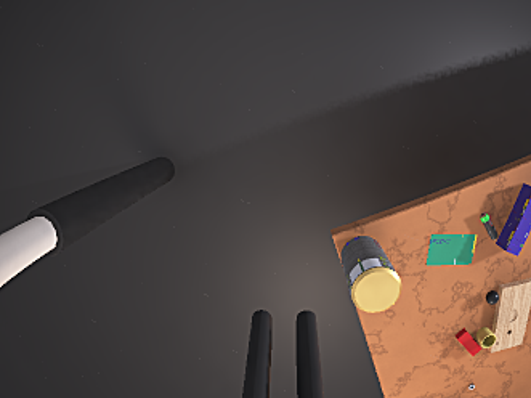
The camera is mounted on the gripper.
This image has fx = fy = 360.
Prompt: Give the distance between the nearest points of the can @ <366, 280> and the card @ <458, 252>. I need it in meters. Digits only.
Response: 0.079

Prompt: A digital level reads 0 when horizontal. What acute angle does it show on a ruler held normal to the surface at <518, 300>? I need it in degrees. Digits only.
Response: 89

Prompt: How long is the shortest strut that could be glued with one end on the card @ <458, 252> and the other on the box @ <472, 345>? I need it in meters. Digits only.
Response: 0.132

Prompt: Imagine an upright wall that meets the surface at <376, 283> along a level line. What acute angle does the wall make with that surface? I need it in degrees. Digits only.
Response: 90

